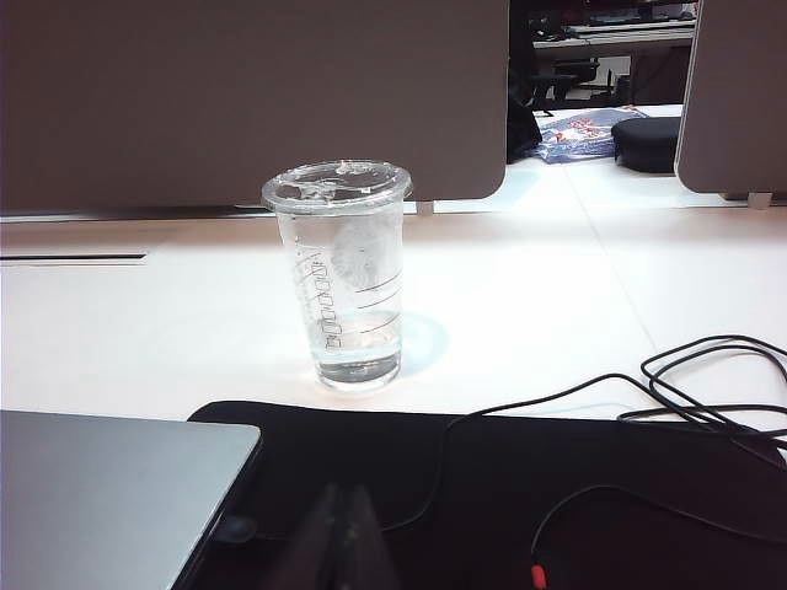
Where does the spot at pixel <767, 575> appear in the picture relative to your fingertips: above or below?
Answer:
Below.
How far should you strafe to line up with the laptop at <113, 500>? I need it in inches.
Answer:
5.6 inches left.
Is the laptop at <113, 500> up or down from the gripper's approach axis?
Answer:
Down.
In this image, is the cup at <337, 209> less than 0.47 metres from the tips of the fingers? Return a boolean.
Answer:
True
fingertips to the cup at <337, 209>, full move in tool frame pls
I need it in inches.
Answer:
1.3 inches left / 1.9 inches down / 9.5 inches forward.
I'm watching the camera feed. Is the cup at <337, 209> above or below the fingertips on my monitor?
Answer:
Above.
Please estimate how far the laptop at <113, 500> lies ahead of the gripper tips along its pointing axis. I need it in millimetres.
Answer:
Around 126 millimetres.
